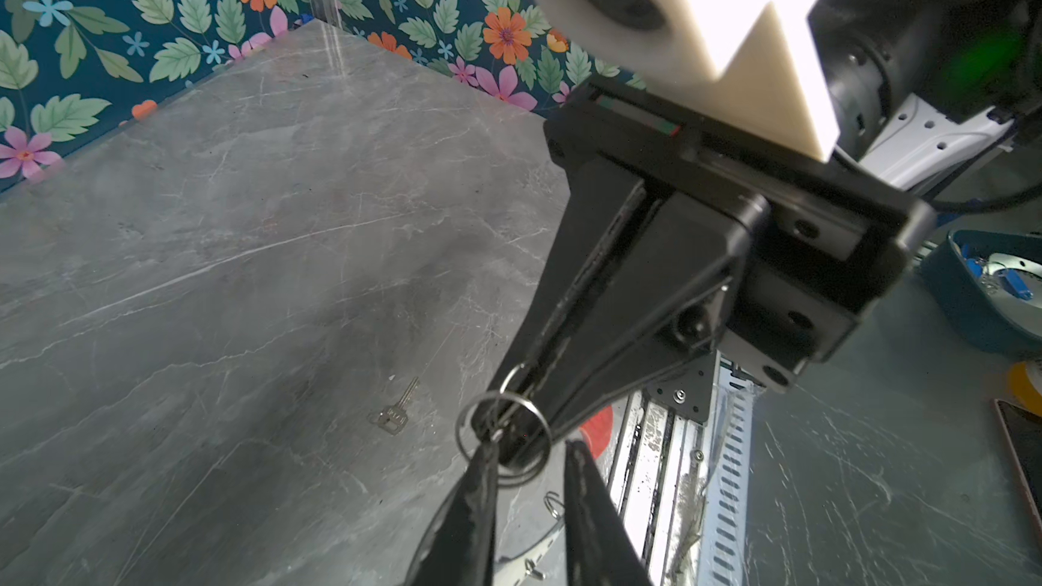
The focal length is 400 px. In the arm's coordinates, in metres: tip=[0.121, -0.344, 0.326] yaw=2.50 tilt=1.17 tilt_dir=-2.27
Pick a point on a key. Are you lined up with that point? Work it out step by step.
Key: pixel (390, 419)
Spot straight below the gripper: (523, 478)
Error right in the picture ≈ -0.085 m
Error up in the picture ≈ 0.100 m
Picture right, in the arm's axes = (cos(yaw), sin(yaw)) = (cos(2.50), sin(2.50)) = (-0.801, 0.598)
Picture up, in the arm's axes = (-sin(yaw), cos(yaw)) = (-0.598, -0.801)
Move = error right × picture right + error up × picture up = -0.085 × (-0.801, 0.598) + 0.100 × (-0.598, -0.801) = (0.008, -0.131) m
Goal = tip + move = (0.121, -0.344) + (0.008, -0.131) = (0.129, -0.475) m
Length of the move = √(0.008² + (-0.131)²) = 0.131 m
Lined up (within 0.02 m)? 0.131 ≥ 0.02, so no
